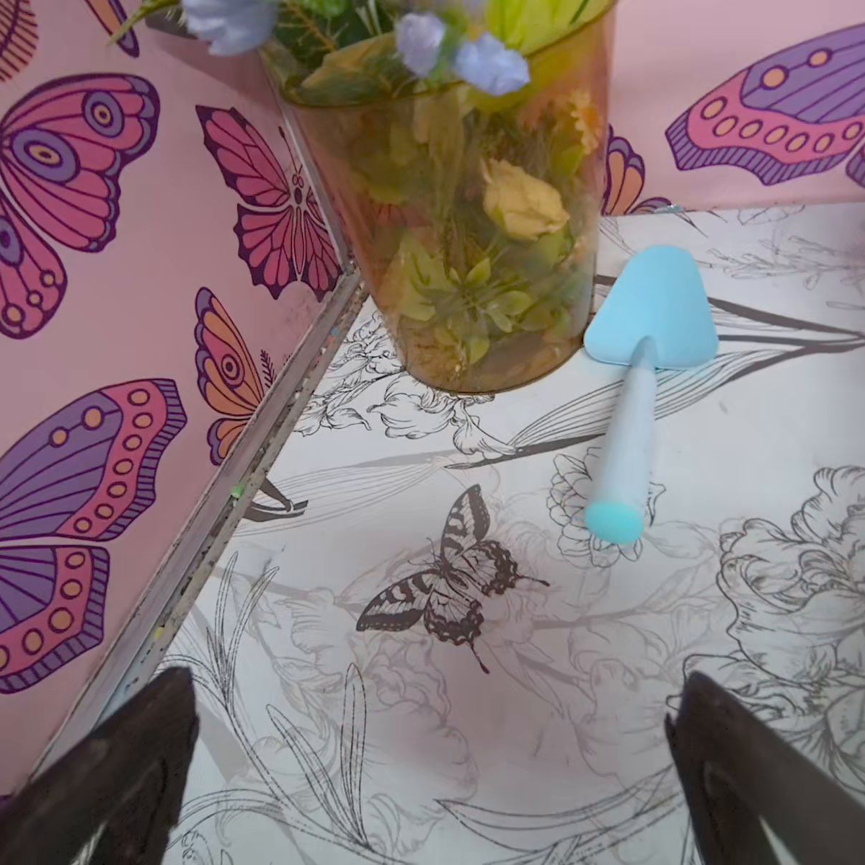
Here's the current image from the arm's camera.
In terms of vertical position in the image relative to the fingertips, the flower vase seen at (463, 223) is further up.
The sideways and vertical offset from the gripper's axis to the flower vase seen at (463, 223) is 1.3 cm right and 6.3 cm up.
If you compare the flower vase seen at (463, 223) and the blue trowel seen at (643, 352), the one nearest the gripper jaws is the flower vase.
